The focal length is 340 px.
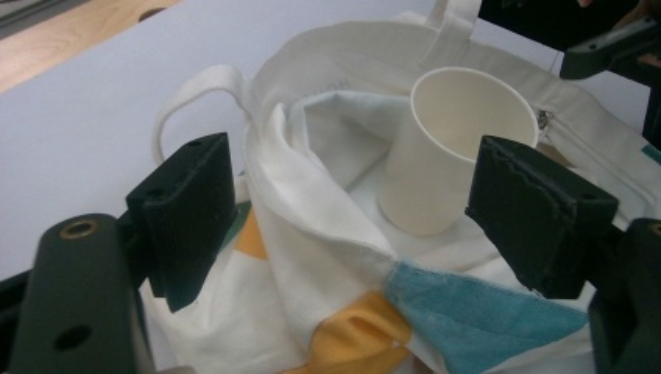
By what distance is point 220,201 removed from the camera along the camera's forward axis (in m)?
0.099

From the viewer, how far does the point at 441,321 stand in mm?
151

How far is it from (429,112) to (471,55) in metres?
0.069

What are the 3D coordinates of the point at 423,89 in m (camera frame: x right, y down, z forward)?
(0.057, -0.060, 0.208)

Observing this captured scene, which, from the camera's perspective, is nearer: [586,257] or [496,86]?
[586,257]

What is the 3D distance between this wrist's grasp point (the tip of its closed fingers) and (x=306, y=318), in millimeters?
75

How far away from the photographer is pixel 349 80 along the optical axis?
0.242 m

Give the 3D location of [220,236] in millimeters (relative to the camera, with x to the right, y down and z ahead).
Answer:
(-32, 14, 99)

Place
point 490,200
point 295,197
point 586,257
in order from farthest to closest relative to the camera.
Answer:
point 295,197 > point 490,200 > point 586,257

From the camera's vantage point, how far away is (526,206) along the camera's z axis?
0.083 m

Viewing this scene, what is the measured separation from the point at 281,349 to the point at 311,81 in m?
0.163

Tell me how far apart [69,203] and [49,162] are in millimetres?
44

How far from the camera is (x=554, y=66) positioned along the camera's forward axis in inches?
15.75

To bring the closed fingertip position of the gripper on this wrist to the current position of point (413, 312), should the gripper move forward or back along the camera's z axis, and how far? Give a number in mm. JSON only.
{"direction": "forward", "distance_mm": 39}

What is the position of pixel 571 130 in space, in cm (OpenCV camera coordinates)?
(20.8, -4.9, 28.9)

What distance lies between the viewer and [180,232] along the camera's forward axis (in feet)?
0.254

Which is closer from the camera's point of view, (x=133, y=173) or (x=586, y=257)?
(x=586, y=257)

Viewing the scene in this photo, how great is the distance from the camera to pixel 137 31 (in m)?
0.348

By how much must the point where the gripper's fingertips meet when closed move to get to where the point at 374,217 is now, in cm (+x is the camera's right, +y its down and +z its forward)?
(2.4, 1.5, 14.3)

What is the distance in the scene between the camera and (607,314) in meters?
0.067

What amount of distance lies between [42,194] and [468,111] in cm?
30.3

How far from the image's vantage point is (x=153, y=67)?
1.058ft

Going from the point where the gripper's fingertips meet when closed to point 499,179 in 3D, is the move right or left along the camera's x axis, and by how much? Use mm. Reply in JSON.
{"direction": "right", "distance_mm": 37}

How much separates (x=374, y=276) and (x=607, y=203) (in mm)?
99

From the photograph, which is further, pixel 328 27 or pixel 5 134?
pixel 5 134

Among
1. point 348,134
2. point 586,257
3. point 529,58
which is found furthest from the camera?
point 529,58

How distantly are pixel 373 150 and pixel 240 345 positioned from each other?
0.166m
